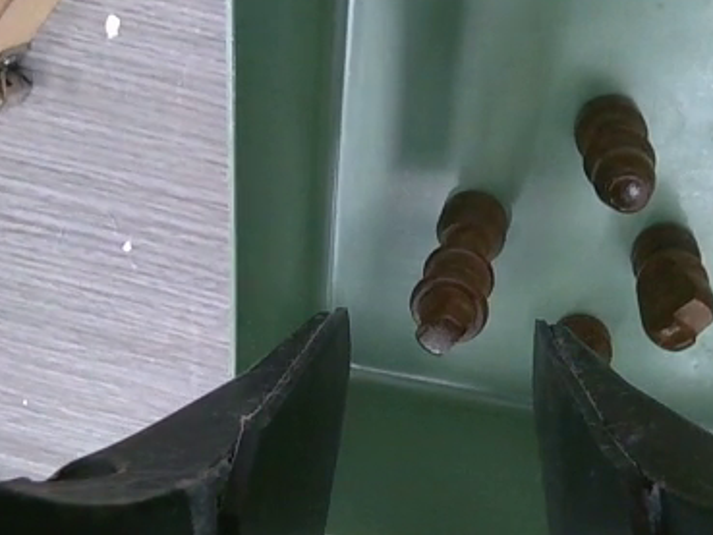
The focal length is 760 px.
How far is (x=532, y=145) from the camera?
0.18 m

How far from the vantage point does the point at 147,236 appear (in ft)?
0.72

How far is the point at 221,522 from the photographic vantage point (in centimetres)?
7.2

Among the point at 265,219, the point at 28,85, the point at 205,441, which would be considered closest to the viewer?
the point at 205,441

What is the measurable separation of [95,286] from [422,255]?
10.0cm

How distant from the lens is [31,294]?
241 mm

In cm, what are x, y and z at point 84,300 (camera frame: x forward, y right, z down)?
(23.8, -8.1, 1.0)

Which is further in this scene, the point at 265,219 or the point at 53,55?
the point at 53,55

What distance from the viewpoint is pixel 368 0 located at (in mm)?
173

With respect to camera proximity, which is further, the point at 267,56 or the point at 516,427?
the point at 516,427

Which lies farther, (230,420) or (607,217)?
(607,217)

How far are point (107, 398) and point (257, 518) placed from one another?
0.18 metres

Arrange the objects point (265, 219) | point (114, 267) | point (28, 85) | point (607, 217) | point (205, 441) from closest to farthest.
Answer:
point (205, 441)
point (265, 219)
point (607, 217)
point (28, 85)
point (114, 267)

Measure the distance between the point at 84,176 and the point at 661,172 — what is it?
0.502 ft

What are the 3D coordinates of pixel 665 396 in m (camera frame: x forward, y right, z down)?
(0.204, 0.087, 0.036)

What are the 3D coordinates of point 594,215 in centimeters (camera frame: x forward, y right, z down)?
(18.4, 6.0, -1.3)

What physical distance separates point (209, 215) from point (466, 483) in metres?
0.10

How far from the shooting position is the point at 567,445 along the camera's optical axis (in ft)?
0.34

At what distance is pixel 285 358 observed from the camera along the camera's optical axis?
0.12 metres

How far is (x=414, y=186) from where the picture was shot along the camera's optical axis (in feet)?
0.63

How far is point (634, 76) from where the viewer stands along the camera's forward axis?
16.6cm

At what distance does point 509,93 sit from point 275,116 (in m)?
0.06
